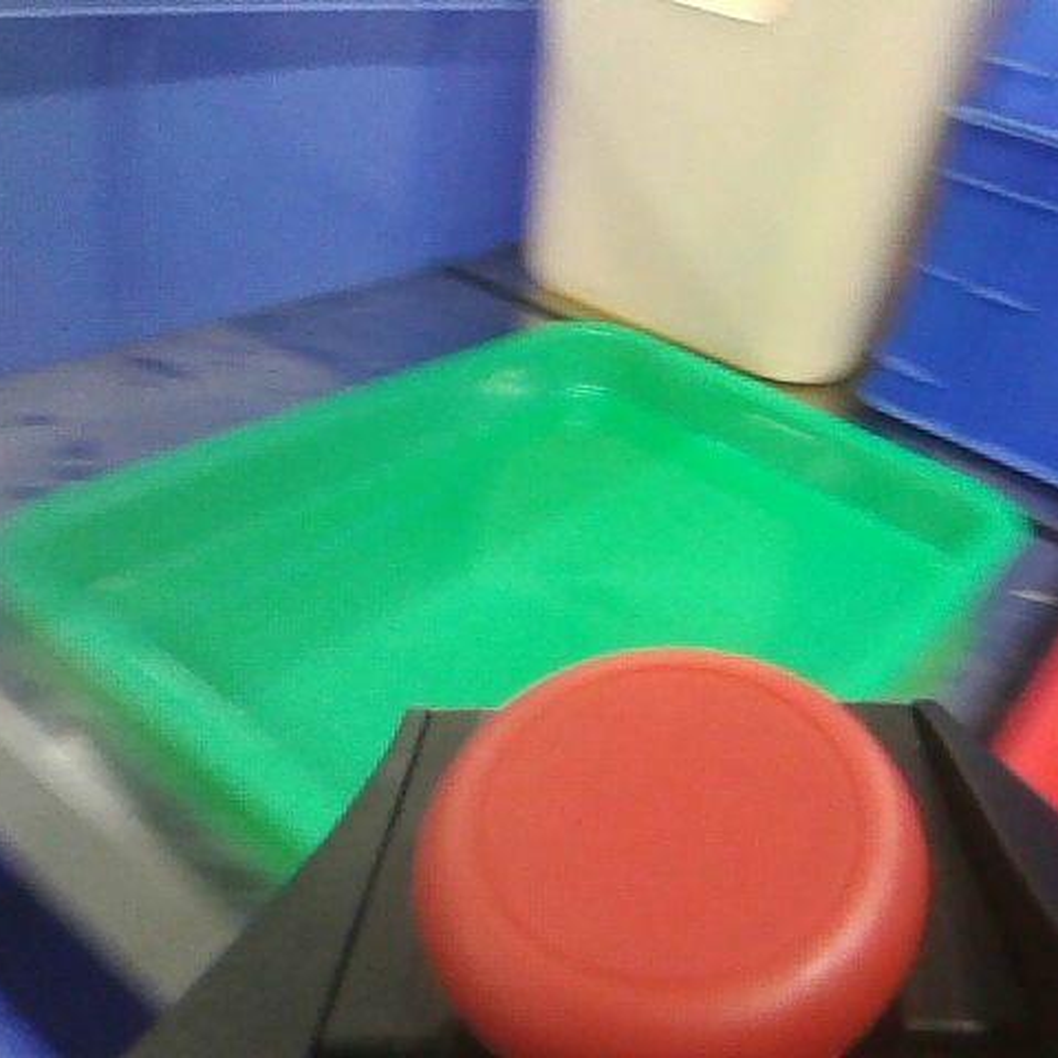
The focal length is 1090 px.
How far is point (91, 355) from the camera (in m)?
0.51
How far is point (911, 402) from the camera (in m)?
0.58
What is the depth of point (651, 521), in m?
0.47
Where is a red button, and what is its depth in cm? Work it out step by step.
Position in the image: (673, 860)
Endpoints: (417, 854), (926, 854)
Span in the image = 926 - 417 = 509 px
True span ≈ 3.9 cm
Depth = focal length × true span / span in the image = 1090 × 3.9 / 509 = 8.4 cm
